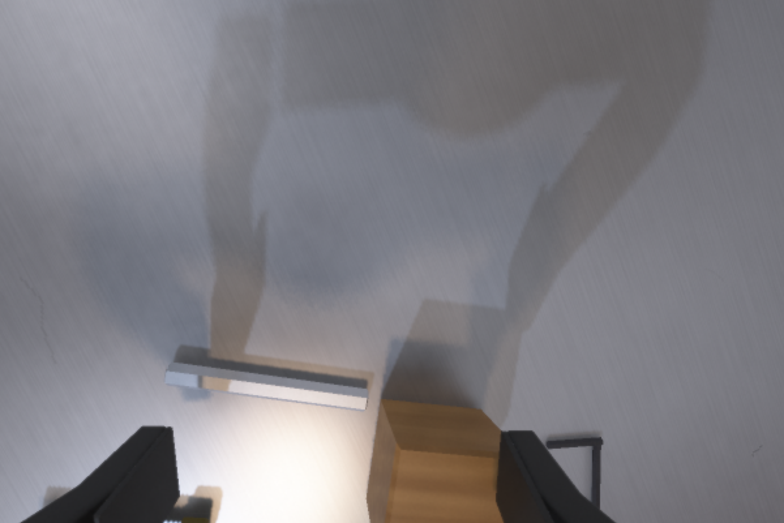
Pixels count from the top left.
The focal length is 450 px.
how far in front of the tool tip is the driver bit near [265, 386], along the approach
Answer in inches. 1.0 in
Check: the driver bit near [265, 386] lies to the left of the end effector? yes
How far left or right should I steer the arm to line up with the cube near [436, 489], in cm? 2.7 cm right
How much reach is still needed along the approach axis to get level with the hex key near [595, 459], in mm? 40 mm
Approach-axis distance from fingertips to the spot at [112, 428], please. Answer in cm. 2.5 cm
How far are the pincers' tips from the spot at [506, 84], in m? 0.130 m
